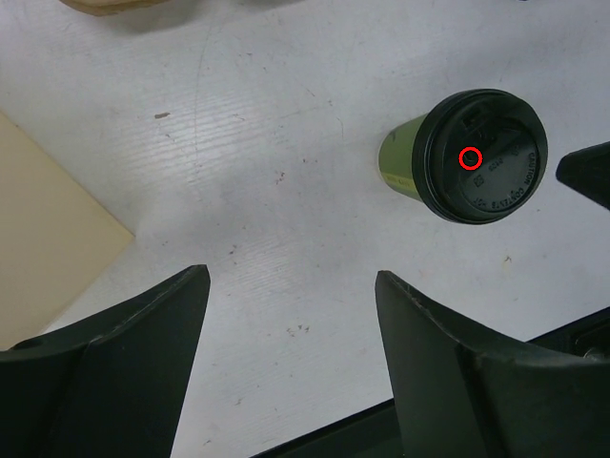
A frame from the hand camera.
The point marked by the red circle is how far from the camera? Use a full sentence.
Relative to the camera, the point marked by the red circle sits at a depth of 0.237 meters.
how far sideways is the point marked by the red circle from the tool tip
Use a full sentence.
The left/right gap between the gripper fingers and the point marked by the red circle measures 0.110 meters to the right.
